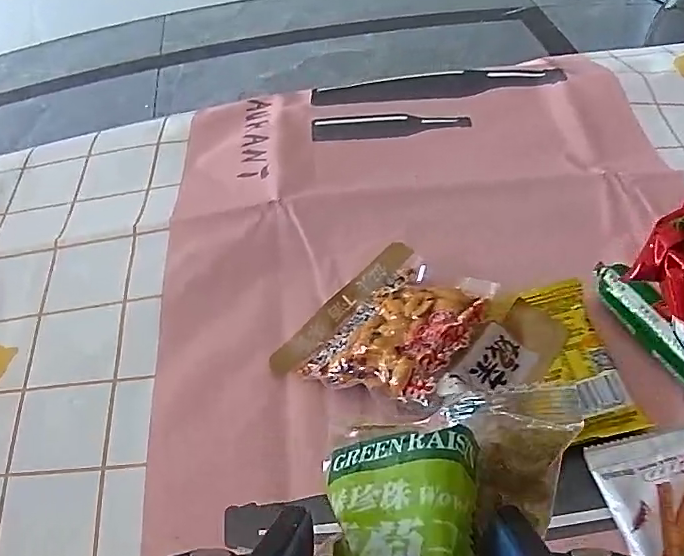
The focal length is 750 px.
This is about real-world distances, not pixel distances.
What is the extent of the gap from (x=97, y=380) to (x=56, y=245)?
4.27 inches

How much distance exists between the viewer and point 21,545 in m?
0.28

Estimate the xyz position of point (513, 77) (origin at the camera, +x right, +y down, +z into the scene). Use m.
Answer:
(0.117, -0.141, 0.495)

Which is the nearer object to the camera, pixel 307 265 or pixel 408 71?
pixel 307 265

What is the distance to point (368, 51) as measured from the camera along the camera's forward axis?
138.1 centimetres

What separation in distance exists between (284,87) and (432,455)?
48.58 inches

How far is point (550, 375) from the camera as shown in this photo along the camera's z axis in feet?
1.00

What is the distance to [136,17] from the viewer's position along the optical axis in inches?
61.79

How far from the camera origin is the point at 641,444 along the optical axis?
0.918ft

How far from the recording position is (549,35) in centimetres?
139.4

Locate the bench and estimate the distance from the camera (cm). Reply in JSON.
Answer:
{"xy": [6, 300], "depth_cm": 38.4}

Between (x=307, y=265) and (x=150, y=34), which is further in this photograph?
(x=150, y=34)

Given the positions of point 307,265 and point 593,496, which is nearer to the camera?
point 593,496

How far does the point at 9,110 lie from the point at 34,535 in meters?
1.30

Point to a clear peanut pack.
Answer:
[391,340]

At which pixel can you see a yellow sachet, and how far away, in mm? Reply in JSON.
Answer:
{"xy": [571, 345], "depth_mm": 315}

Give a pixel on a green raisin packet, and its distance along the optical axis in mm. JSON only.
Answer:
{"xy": [401, 545], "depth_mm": 134}

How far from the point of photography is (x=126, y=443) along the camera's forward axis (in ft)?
1.03

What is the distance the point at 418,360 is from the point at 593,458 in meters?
0.08

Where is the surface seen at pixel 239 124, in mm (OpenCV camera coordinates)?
(-68, -102, 482)

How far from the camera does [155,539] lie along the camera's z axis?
0.914 ft

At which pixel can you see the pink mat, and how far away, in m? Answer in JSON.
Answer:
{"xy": [406, 190], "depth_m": 0.411}
